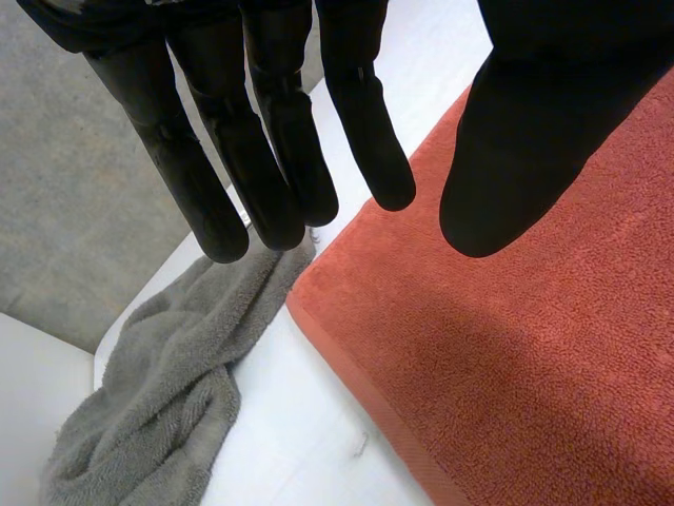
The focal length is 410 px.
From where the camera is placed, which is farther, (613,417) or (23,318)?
(23,318)

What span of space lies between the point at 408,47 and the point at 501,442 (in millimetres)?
525

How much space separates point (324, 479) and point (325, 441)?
23mm

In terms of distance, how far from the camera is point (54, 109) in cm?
58.3

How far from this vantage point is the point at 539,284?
231 millimetres

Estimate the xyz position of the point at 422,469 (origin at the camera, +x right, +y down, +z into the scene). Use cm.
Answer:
(4.4, 10.9, 21.1)

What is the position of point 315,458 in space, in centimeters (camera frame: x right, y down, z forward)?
(-1.4, 12.7, 26.0)

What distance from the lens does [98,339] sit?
700 millimetres

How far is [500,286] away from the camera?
0.247m

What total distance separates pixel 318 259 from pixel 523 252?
18.8 centimetres

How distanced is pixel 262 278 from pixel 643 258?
29.0 cm

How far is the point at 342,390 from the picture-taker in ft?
0.914

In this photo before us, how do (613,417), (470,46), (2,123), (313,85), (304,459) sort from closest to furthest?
(613,417) → (304,459) → (470,46) → (2,123) → (313,85)

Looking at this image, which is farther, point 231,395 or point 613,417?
point 231,395

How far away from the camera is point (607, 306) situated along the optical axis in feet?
0.656

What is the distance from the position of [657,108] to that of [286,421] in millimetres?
311

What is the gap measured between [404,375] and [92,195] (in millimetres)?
595

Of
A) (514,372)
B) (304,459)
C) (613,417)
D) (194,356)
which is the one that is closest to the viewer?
(613,417)

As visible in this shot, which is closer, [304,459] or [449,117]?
[304,459]

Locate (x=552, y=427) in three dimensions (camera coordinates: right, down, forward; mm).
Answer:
(97, 77, 185)

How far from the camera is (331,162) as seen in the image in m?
0.498

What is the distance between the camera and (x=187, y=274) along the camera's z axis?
1.676 ft

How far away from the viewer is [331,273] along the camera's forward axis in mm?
361
